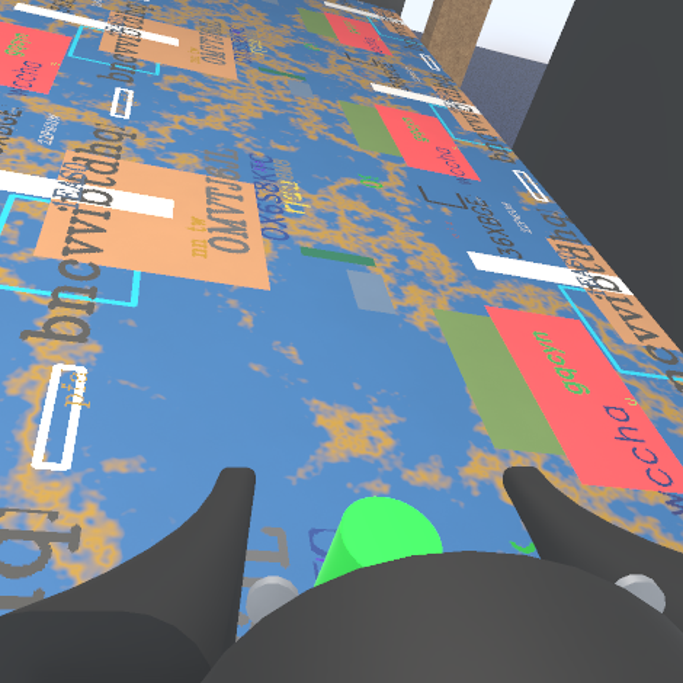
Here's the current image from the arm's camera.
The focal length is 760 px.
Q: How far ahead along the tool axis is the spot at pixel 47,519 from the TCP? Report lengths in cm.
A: ~8.5 cm.
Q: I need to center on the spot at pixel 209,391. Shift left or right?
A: Left.
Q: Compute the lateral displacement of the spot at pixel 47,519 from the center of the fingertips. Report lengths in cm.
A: Left by 9.5 cm.
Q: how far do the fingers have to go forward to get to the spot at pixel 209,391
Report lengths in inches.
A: ~6.3 in.
